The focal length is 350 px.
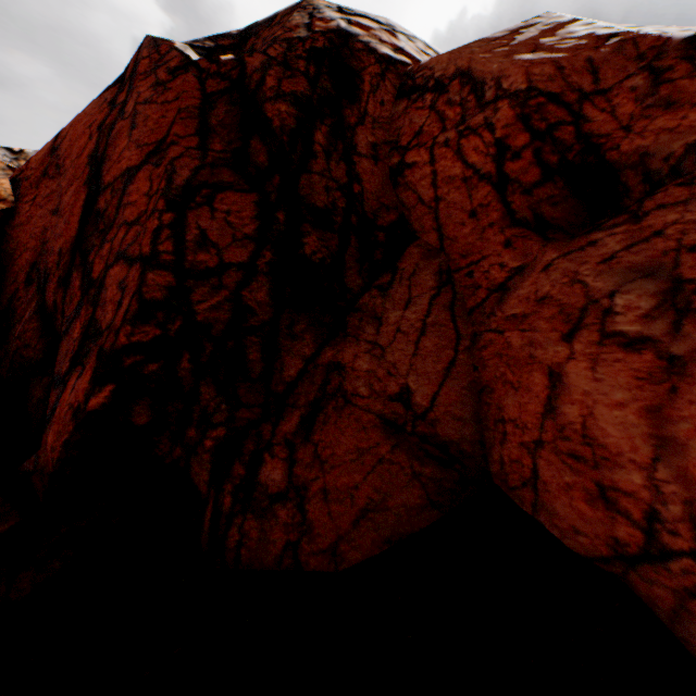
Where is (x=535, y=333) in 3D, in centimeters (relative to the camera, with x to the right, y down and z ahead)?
(260, -20, 482)

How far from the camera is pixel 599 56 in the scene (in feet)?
18.1

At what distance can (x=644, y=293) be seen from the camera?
4133 millimetres

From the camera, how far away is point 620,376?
389 cm

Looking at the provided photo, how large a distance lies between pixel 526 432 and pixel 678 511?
1.64 meters

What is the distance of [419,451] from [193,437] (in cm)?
351

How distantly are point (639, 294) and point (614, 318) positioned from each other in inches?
15.2

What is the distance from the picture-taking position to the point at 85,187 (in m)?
8.10

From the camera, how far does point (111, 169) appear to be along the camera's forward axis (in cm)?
754

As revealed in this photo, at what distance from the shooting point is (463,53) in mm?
6973

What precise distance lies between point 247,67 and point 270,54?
1.84 feet

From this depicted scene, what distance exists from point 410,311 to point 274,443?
128 inches

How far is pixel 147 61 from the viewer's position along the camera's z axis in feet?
27.1

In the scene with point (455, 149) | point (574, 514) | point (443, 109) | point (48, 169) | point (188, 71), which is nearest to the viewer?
point (574, 514)

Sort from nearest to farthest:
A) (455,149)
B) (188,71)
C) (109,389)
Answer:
(109,389), (455,149), (188,71)

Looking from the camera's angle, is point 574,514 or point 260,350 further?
point 260,350

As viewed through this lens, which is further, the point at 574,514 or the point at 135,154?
the point at 135,154

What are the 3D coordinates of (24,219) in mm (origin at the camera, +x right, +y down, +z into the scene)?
(-8694, -3463, 9352)

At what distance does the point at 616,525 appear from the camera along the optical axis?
3473mm

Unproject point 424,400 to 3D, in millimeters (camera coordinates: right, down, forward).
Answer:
(1236, 850, 5609)

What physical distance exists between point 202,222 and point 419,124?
474 cm

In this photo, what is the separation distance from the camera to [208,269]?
5.84 metres

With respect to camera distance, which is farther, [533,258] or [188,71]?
[188,71]
